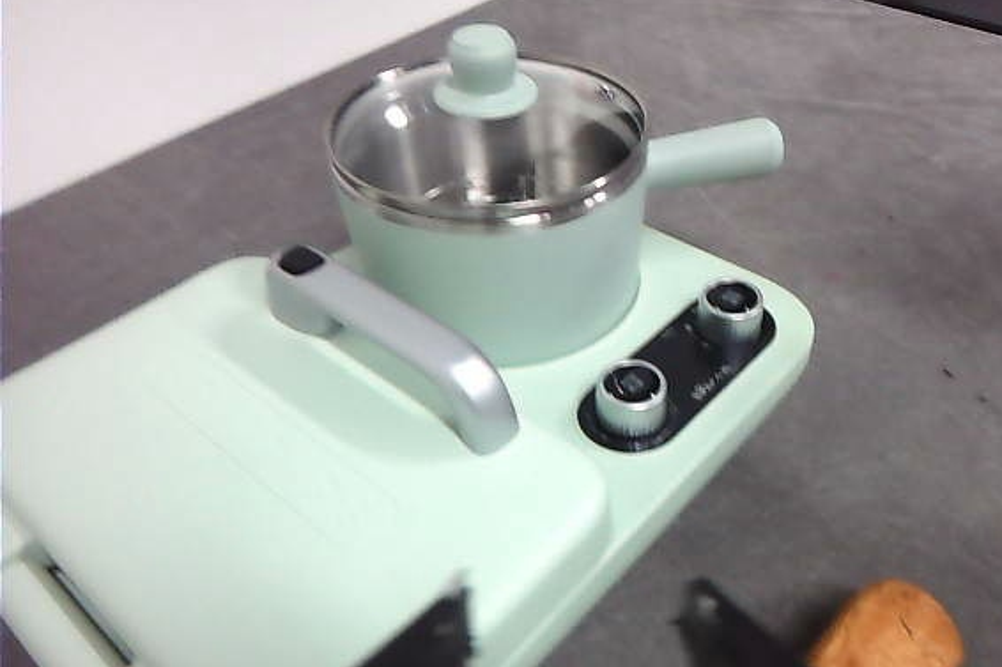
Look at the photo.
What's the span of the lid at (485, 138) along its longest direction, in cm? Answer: About 15.2 cm
